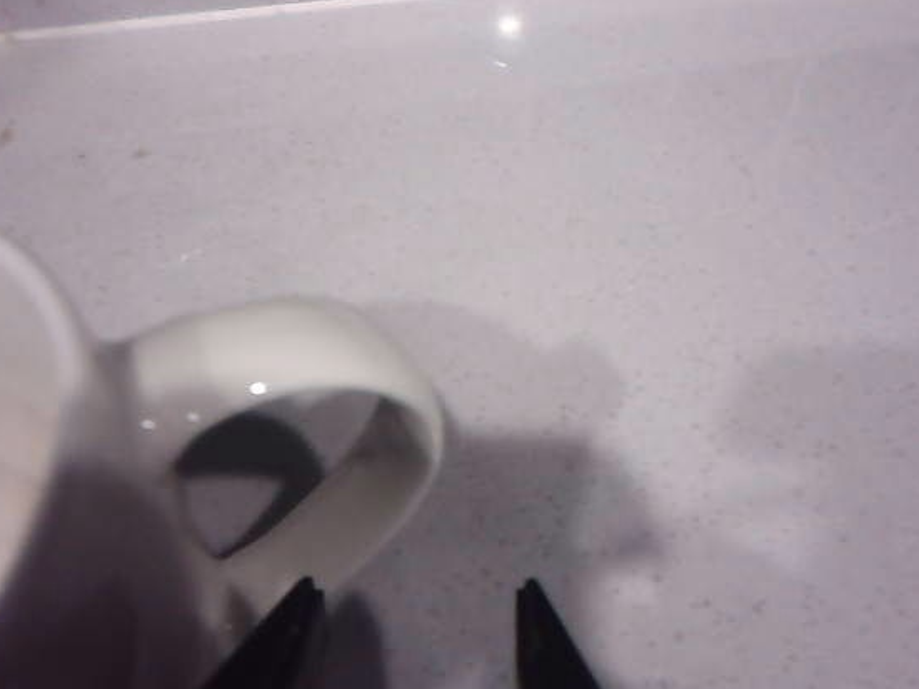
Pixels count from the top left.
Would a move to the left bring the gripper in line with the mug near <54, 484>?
Yes
